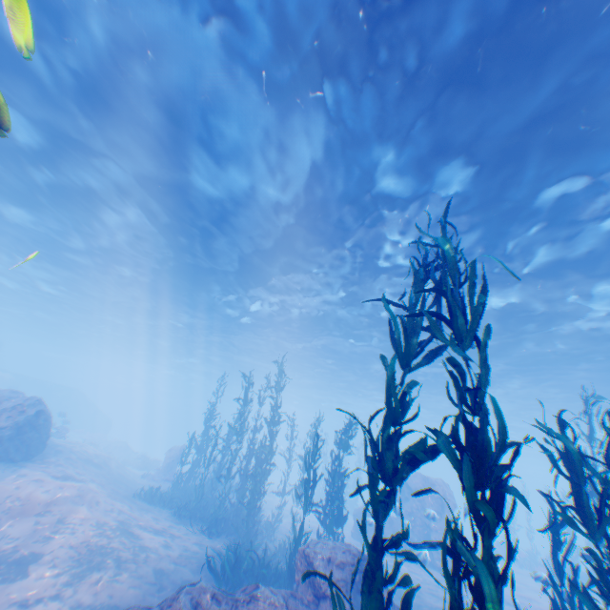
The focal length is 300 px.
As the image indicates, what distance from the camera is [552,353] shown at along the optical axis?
63.2 feet

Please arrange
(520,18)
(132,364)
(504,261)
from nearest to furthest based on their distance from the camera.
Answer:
(520,18)
(504,261)
(132,364)

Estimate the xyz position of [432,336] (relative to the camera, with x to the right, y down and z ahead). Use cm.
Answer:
(198, 50, 473)

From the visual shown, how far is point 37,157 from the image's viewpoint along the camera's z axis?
530 inches

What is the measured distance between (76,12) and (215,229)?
27.3ft

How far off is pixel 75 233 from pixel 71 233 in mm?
319

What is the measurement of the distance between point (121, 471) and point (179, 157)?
1939cm

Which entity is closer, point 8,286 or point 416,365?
point 416,365

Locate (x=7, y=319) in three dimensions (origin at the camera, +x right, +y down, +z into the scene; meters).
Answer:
(-42.72, 2.12, 43.75)

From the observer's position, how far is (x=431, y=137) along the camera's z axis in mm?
9195

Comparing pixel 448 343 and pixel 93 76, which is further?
pixel 93 76

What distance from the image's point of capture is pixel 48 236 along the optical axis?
19.6 meters

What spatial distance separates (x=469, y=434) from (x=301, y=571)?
695 centimetres

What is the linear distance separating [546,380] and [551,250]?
16196mm

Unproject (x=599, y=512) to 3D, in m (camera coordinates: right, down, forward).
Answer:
(4.08, 2.87, 4.22)

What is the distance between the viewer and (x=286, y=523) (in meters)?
18.3

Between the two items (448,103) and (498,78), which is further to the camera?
(448,103)

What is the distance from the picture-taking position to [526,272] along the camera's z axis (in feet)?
43.9

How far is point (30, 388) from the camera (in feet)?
141

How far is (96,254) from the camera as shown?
2028 cm

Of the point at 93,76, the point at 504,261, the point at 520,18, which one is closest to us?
the point at 520,18

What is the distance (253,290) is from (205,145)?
1030 centimetres

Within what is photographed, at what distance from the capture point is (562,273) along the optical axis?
511 inches
